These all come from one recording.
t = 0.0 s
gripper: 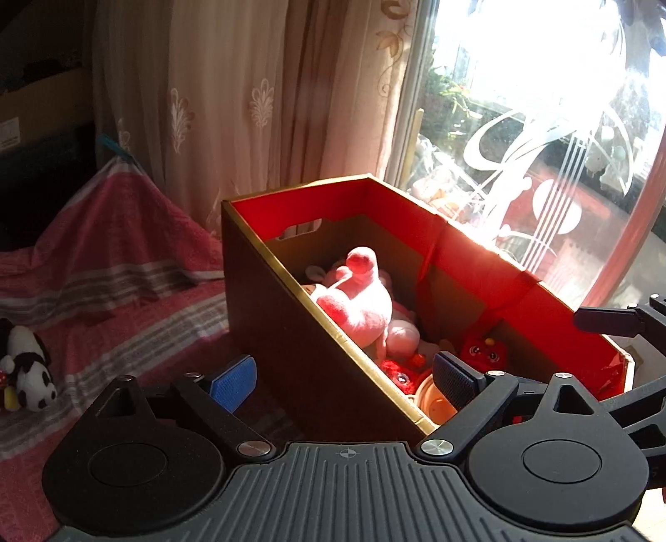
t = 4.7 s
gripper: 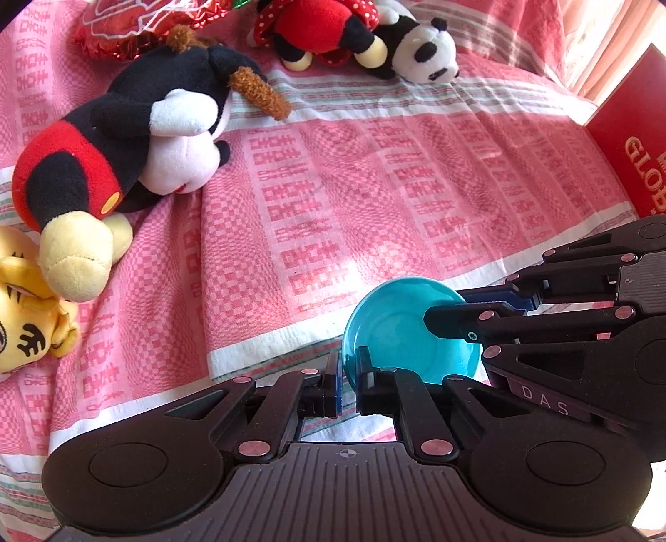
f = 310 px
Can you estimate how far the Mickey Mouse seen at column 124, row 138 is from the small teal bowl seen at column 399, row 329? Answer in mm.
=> ~179 millimetres
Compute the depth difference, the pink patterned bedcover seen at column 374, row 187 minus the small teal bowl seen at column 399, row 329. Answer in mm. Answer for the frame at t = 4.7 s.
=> ~67 millimetres
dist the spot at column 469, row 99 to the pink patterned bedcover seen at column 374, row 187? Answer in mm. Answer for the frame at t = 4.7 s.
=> ~220 millimetres
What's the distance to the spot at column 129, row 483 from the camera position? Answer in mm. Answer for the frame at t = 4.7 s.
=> ~39 millimetres
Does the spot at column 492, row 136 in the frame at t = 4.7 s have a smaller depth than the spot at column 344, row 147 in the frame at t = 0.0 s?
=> yes
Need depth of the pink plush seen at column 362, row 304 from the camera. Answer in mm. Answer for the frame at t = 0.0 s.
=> ~338 millimetres
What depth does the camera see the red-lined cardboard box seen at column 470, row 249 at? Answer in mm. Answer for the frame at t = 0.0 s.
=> ~394 millimetres
